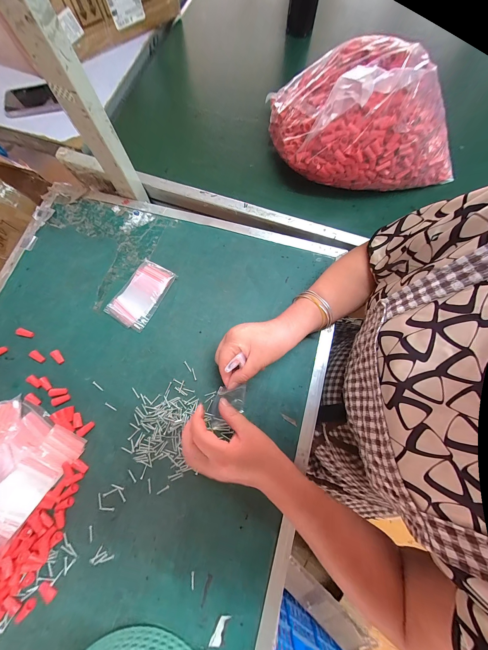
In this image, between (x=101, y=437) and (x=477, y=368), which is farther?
(x=101, y=437)

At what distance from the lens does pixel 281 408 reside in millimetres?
361

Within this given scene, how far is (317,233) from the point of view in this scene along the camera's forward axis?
0.430 metres

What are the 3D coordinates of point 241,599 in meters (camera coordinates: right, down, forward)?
(-0.003, 0.364, 0.306)

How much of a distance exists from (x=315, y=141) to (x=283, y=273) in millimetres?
219

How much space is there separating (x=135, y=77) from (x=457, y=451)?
2.983ft

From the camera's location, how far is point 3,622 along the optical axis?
29.9cm

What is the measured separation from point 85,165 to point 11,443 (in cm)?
50.2

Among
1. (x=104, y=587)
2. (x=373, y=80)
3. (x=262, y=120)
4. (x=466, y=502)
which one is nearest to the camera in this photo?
(x=466, y=502)

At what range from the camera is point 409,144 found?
0.365 m

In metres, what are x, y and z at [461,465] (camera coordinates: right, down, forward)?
(0.170, 0.110, 0.181)

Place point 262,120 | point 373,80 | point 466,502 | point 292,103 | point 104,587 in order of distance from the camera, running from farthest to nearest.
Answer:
1. point 262,120
2. point 292,103
3. point 104,587
4. point 373,80
5. point 466,502

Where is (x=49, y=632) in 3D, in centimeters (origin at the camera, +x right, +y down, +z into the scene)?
(-25.0, 39.6, 29.8)

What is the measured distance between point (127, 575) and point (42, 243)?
55.7cm

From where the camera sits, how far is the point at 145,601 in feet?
1.010

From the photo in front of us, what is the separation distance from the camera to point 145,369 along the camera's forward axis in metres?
0.375

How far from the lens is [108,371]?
376mm

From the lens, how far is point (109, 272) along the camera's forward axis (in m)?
0.422

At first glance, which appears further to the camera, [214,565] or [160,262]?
[160,262]

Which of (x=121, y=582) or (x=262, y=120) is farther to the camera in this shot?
(x=262, y=120)

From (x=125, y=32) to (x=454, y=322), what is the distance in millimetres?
888

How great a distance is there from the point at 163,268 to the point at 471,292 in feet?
1.315

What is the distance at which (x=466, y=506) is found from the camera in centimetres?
17.4
